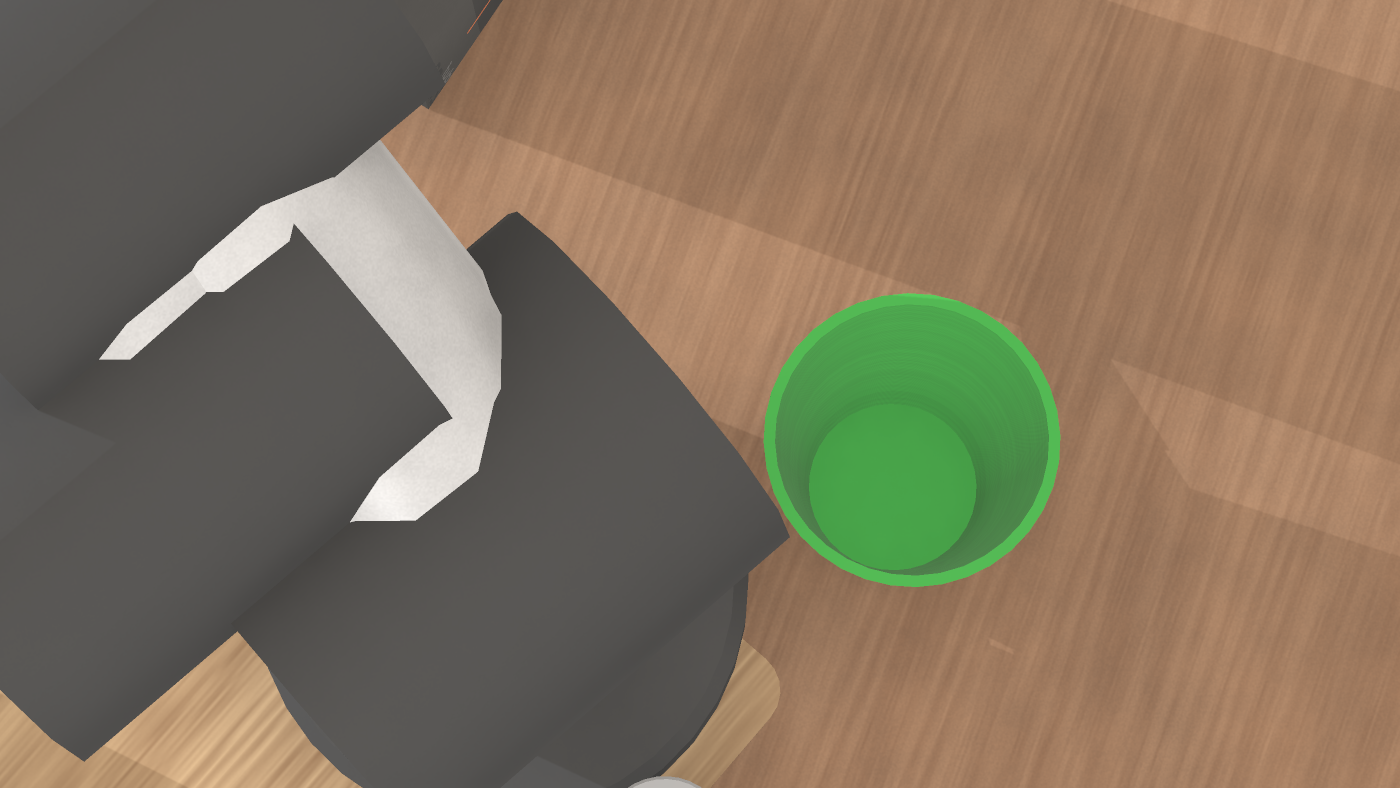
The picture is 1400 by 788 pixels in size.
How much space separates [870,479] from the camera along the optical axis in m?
1.01

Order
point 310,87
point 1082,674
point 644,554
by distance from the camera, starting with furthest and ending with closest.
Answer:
point 1082,674
point 644,554
point 310,87

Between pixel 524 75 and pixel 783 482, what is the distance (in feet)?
0.59

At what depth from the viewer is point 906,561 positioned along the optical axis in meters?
1.00

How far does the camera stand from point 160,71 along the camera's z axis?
2.375 ft

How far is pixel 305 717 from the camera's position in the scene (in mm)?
966

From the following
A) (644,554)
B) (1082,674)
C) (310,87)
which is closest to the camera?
(310,87)

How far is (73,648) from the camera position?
76.3cm

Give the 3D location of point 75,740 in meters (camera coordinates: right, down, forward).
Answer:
(-0.140, 0.078, 0.782)

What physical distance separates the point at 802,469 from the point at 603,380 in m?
0.19

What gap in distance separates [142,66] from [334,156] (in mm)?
55

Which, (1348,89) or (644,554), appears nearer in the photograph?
(644,554)

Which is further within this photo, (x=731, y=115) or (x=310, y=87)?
(x=731, y=115)

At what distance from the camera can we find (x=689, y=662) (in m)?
0.97

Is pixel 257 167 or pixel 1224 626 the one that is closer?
pixel 257 167

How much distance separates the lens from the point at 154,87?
72.4 centimetres

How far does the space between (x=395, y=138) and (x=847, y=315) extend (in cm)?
17.8

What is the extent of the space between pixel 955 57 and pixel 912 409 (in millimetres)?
107

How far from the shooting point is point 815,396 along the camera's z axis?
0.96 metres

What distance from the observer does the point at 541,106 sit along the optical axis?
1029 millimetres

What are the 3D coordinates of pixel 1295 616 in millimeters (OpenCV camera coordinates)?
(172, 64, 1005)

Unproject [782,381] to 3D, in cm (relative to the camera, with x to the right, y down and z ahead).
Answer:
(2.2, -0.3, 91.5)

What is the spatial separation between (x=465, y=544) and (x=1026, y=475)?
0.20 m
